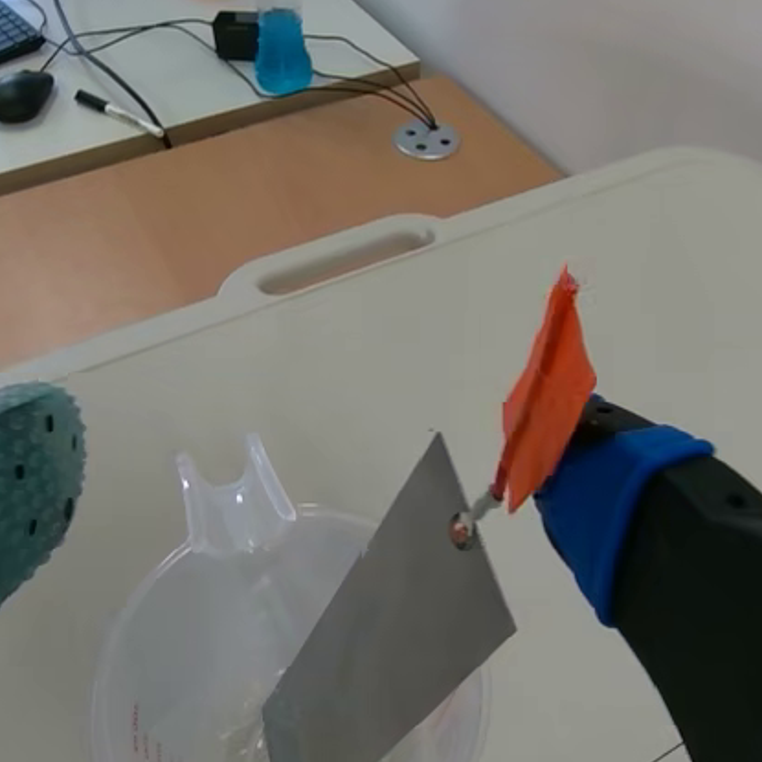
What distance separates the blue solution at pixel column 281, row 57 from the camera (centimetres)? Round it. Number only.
85

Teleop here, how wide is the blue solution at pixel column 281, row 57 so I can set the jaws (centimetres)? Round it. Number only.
6

